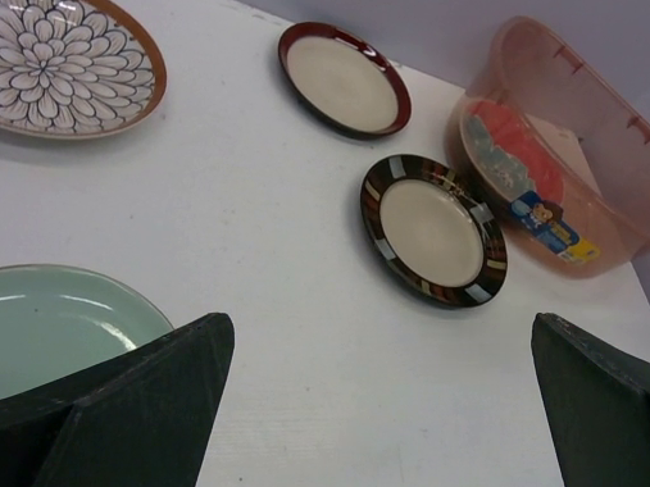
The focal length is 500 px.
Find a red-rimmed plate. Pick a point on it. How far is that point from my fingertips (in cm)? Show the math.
Where the fingertips would meet: at (380, 323), depth ≈ 14.9 cm
Red-rimmed plate: at (341, 78), depth ≈ 69.2 cm
Ahead = object depth - fingertip depth = 69.2 - 14.9 = 54.3 cm
Right of the fingertips ≈ -7.6 cm
Down from the fingertips ≈ -27.8 cm
Straight-line distance = √(ahead² + right² + down²) = √(54.3² + (-7.6)² + (-27.8)²) = 61.5 cm
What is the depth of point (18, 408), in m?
0.08
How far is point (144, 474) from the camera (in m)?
0.10
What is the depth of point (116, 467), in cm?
9.0
